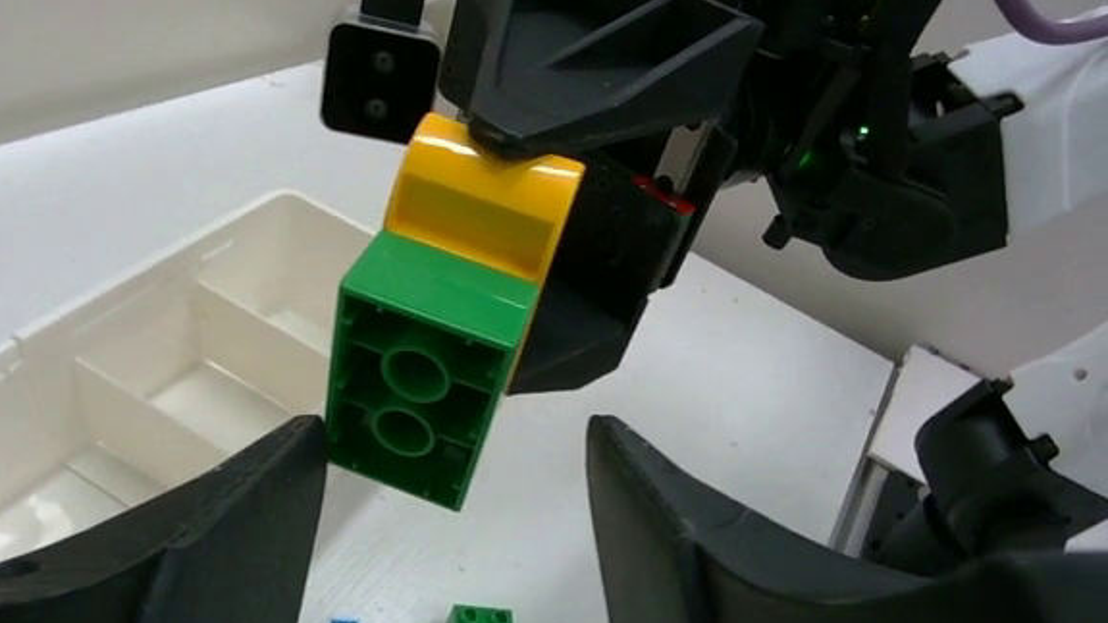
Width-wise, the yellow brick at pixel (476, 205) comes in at 1.9 cm.
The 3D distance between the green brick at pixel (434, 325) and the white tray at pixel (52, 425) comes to 34.9 cm.
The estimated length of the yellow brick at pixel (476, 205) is 3.1 cm.
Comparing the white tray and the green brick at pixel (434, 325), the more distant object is the white tray.
